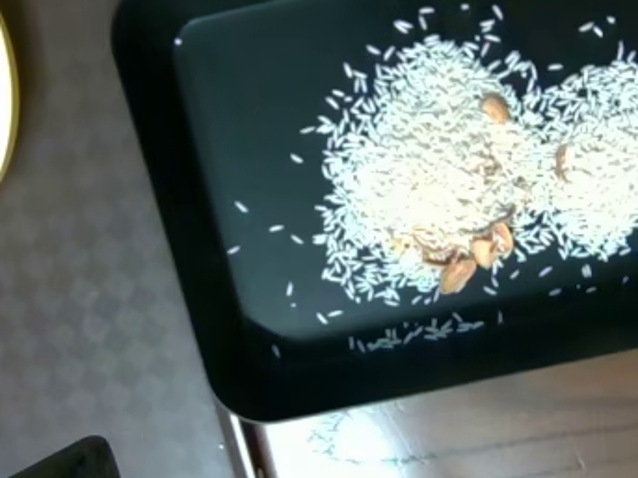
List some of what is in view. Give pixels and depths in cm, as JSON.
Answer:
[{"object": "black tray", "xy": [244, 105], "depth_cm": 28.3}]

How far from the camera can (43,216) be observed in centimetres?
30.1

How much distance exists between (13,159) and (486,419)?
25.7 cm

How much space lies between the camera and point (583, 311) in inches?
10.95

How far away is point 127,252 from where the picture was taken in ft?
0.983

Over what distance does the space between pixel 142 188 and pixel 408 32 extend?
141 millimetres

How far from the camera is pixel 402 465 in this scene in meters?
0.305

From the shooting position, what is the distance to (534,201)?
10.74 inches

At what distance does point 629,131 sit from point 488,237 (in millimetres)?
81

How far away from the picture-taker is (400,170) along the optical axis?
0.278m

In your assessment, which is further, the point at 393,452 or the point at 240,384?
the point at 393,452

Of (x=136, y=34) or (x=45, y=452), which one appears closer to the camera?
(x=136, y=34)

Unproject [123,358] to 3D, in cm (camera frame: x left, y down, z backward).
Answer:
(9.4, 5.9, -30.8)

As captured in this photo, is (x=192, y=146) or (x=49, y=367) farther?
(x=49, y=367)

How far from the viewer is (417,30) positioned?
0.269 metres

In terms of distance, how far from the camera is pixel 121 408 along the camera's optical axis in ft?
1.025

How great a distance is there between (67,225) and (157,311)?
0.057 metres

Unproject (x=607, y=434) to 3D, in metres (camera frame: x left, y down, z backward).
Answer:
(-0.149, 0.101, -0.290)
